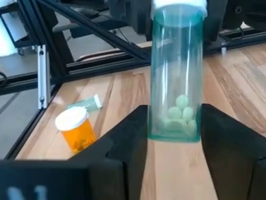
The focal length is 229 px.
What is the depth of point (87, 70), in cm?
59.0
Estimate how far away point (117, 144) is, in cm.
6.6
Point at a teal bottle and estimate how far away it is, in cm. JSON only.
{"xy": [176, 67], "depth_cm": 10.2}
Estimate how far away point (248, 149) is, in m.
0.06
